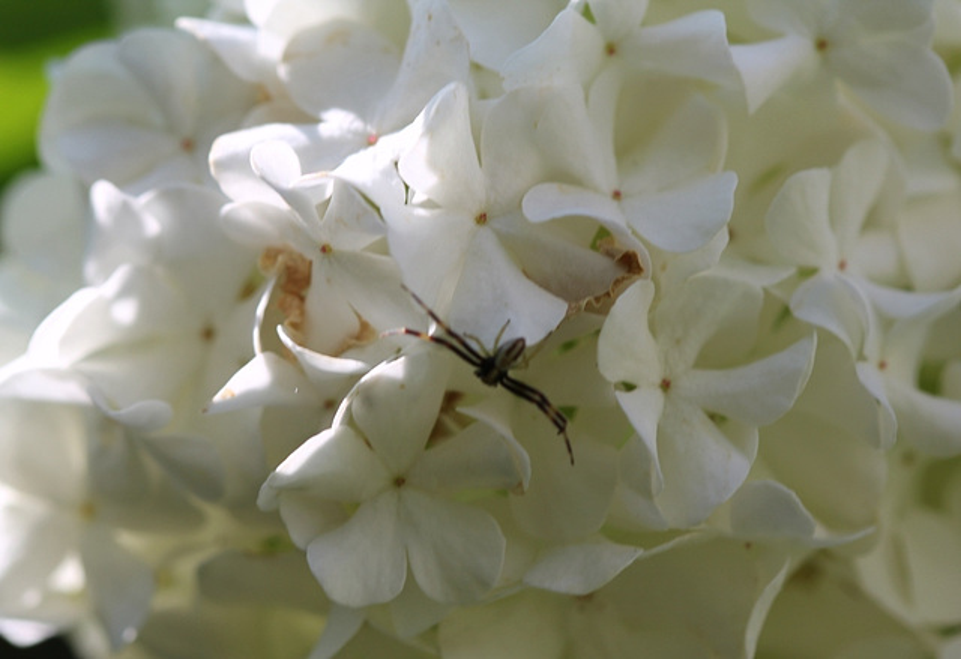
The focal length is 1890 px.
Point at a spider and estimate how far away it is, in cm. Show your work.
Pixel: (491, 364)
Opposite edges: (401, 285), (572, 449)
Apparent size = √((572 − 401)² + (449 − 285)²) = 237 px
True size ≈ 1.9 cm
Depth = focal length × true size / apparent size = 1890 × 1.9 / 237 = 15.2 cm
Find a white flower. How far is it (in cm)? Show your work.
Pixel: (395, 493)
Opposite edges: (392, 364), (398, 592)
Apparent size = √((398 − 392)² + (592 − 364)²) = 228 px
True size ≈ 1.9 cm
Depth = focal length × true size / apparent size = 1890 × 1.9 / 228 = 15.8 cm
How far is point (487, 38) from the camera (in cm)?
16.9
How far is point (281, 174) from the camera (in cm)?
15.9
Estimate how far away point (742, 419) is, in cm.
16.2
